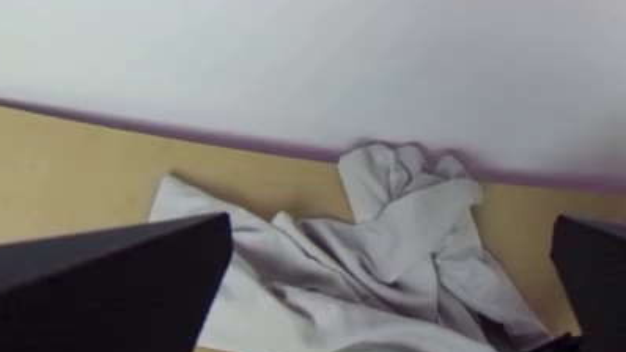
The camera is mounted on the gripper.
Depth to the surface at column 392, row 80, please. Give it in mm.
468 millimeters
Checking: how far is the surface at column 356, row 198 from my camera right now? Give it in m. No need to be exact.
0.52 meters
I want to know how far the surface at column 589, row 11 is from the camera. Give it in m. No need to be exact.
0.40 meters
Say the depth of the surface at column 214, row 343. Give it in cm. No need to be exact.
42 centimeters
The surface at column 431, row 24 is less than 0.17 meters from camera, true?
No
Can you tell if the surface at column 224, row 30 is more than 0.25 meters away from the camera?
Yes
